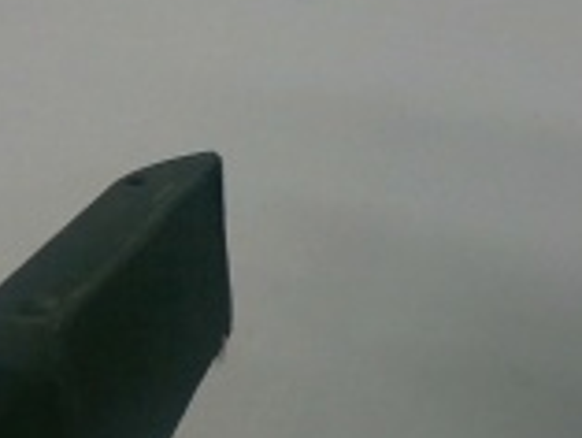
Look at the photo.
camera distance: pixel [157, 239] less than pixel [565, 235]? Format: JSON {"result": true}
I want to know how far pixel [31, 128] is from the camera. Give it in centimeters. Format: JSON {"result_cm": 19.3}
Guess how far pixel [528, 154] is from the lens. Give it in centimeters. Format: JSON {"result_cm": 15.7}
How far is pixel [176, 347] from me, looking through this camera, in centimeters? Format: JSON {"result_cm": 8.9}
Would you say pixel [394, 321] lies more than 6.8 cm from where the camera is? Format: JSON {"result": true}
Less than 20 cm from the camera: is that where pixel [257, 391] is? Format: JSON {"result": true}
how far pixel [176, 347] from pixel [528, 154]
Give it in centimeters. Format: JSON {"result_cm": 9.4}
